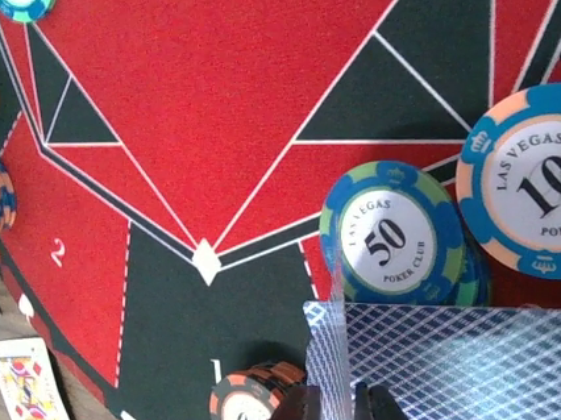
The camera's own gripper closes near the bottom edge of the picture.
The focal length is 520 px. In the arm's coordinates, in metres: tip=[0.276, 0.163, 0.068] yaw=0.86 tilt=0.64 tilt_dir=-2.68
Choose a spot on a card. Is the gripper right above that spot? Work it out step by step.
Card: at (21, 364)
Going straight down, the gripper lands at: (424, 343)
Gap right in the image: about -0.259 m
Gap up in the image: about -0.086 m
Image right, in the arm's axes = (cos(yaw), sin(yaw)) = (cos(0.86), sin(0.86)) = (0.652, 0.758)
Image up, in the arm's axes = (-sin(yaw), cos(yaw)) = (-0.758, 0.652)
Move = gap right * image right + gap up * image up = -0.259 * (0.652, 0.758) + (-0.086) * (-0.758, 0.652) = (-0.104, -0.252) m
Goal = tip + move = (0.276, 0.163) + (-0.104, -0.252) = (0.172, -0.089) m
Length of the move = sqrt((-0.104)^2 + (-0.252)^2) = 0.273 m
Lined up (within 0.02 m)? 0.273 >= 0.02, so no
